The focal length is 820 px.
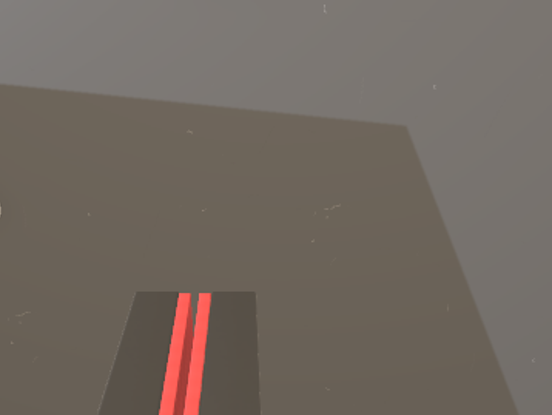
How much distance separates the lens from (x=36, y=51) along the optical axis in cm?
36.1

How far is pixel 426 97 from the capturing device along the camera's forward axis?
37.3 cm

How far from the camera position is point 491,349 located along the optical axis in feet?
1.500

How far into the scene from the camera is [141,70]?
1.201 ft

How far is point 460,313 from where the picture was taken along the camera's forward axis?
17.46 inches

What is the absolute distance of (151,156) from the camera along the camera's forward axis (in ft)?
1.283

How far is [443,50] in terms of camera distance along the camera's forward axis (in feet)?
1.183

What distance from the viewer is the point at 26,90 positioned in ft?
1.220

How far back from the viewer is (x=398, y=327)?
0.449 metres
